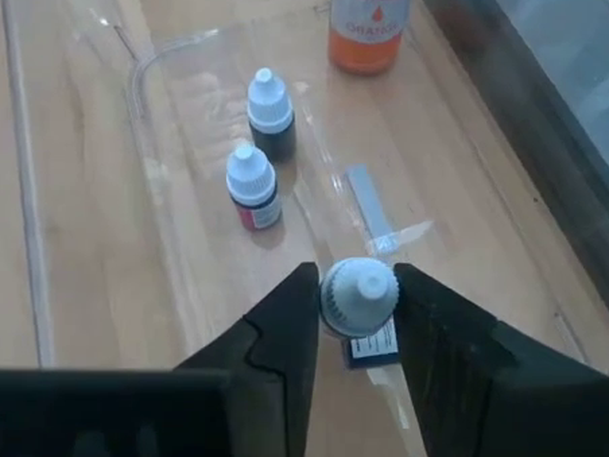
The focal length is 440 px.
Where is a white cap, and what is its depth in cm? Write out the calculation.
Pixel: (268, 109)
Edge pixels: (270, 69), (270, 134)
Size in the image = 134 - 69 = 65 px
Real size: about 2.4 cm
Distance from the camera = focal length * real size / size in the image = 440 * 2.4 / 65 = 16.2 cm
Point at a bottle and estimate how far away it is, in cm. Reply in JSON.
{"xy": [371, 2], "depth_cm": 16.5}
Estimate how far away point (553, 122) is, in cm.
19.5
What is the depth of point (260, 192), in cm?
15.4
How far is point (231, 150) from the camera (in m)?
0.191
